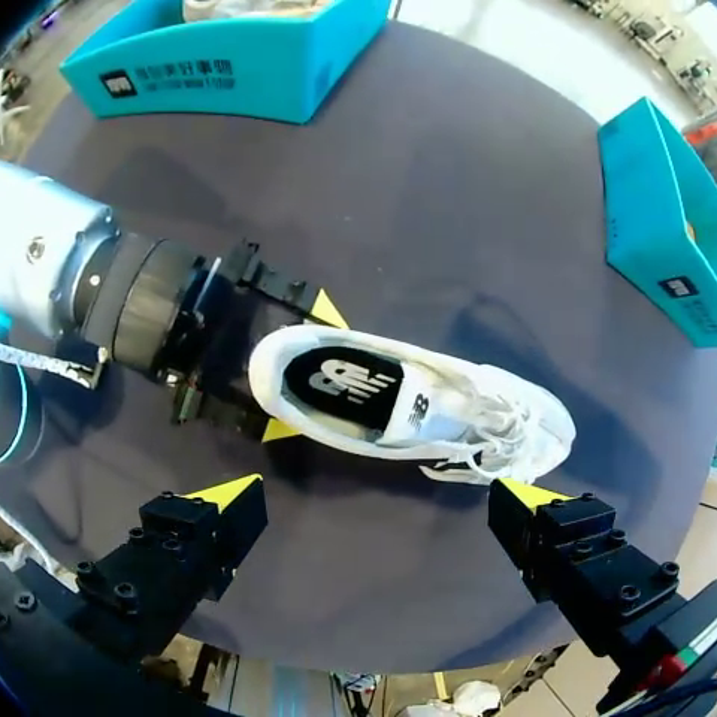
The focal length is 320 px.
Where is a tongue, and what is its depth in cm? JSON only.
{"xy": [429, 411], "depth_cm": 18.7}
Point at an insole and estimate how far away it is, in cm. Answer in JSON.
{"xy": [350, 384], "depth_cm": 23.4}
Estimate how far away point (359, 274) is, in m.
0.273
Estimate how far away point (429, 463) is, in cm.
27.5
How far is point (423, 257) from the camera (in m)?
0.283
